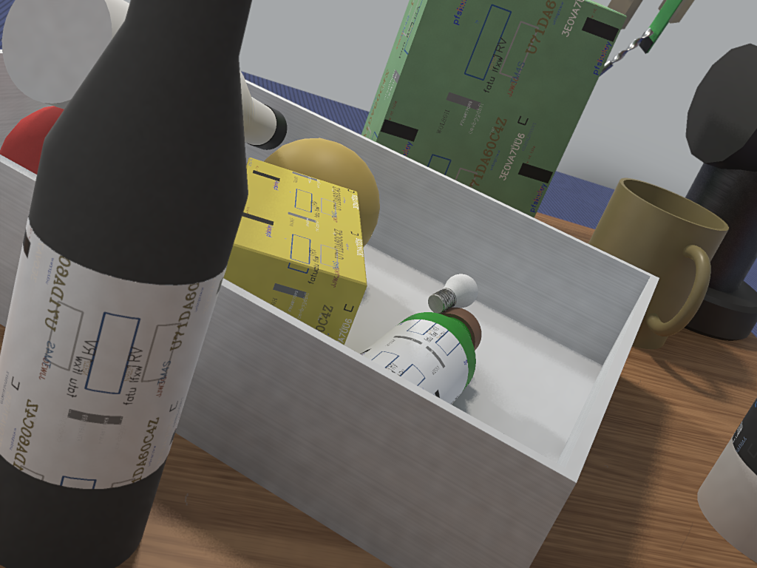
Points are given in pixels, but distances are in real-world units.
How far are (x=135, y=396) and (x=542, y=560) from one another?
0.21 m

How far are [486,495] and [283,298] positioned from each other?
13.1 cm

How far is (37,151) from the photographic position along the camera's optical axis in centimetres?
43.5

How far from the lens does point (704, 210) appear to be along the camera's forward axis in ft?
2.22

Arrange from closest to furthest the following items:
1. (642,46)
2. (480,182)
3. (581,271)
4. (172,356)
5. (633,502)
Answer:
(172,356) → (633,502) → (581,271) → (480,182) → (642,46)

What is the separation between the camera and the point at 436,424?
320mm

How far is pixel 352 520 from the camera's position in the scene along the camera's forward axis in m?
0.35

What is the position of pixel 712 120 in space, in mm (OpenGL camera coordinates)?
(281, 137, -720)

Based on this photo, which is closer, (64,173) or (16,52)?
(64,173)

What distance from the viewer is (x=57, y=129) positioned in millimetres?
236

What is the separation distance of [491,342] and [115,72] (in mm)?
379

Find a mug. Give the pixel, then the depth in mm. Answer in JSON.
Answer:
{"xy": [662, 251], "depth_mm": 624}

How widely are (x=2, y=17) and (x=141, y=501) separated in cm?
451.3

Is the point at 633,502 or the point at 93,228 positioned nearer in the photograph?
the point at 93,228

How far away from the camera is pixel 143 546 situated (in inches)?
12.14

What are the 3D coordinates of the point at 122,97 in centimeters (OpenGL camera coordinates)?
(-6.7, 4.9, -22.5)

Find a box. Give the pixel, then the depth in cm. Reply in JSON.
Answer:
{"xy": [491, 89], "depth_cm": 70.0}

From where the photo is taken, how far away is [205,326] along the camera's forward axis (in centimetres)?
26.8

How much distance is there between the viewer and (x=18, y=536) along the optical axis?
10.78 inches
